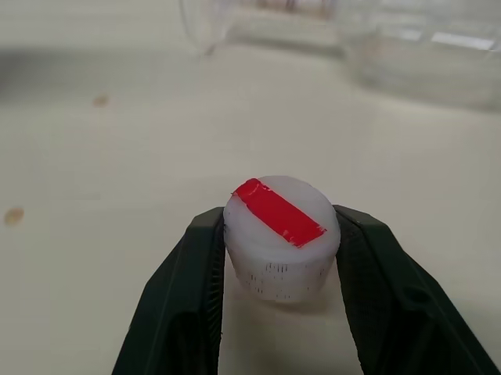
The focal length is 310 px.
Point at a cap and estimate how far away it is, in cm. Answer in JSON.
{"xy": [281, 233], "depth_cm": 8.1}
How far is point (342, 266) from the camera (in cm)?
8.6
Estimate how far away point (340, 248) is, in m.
0.087
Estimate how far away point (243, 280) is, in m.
0.088
